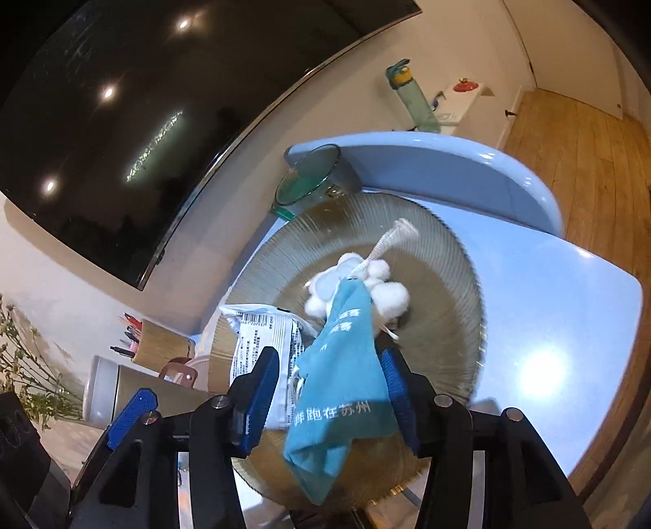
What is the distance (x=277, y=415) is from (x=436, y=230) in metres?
0.191

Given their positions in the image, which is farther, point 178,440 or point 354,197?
point 354,197

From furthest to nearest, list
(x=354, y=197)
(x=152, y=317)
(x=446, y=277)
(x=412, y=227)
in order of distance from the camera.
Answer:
(x=152, y=317), (x=354, y=197), (x=412, y=227), (x=446, y=277)

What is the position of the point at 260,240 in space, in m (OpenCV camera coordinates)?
(-0.127, -0.087, 0.467)

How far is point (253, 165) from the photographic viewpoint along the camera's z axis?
445mm

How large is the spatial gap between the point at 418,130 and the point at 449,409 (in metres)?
0.771

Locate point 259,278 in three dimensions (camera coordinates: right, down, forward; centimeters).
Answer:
(-8.2, -0.9, 30.0)

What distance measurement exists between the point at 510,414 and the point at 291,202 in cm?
29.0

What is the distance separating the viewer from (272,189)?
491 millimetres

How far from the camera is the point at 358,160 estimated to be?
11.67 inches

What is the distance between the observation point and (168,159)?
0.897ft

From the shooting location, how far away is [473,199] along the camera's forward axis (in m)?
0.216

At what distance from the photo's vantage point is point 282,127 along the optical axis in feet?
1.444

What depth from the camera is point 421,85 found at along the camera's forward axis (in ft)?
1.892

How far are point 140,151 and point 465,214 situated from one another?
0.425 m

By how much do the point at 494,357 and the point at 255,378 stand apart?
6.83 inches

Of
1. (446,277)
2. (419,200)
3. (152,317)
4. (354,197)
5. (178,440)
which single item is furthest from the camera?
(152,317)

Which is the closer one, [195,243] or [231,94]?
[231,94]

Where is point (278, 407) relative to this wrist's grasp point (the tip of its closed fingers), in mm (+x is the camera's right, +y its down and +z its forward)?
(-40, 62, 56)

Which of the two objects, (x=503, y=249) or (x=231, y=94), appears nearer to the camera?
(x=503, y=249)

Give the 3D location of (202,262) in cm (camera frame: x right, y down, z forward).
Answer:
(-25.3, -4.8, 46.6)

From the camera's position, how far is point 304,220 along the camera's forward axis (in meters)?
0.291

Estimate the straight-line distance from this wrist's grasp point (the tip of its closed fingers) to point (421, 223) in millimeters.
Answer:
128

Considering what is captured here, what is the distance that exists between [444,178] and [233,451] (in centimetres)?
27.4

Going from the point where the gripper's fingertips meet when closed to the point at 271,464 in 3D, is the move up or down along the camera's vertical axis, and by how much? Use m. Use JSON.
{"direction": "down", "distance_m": 0.121}

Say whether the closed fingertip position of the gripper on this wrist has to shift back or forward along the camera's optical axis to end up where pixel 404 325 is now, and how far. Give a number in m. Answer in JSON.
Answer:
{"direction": "forward", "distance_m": 0.074}

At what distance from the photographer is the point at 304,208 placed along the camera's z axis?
0.290 meters
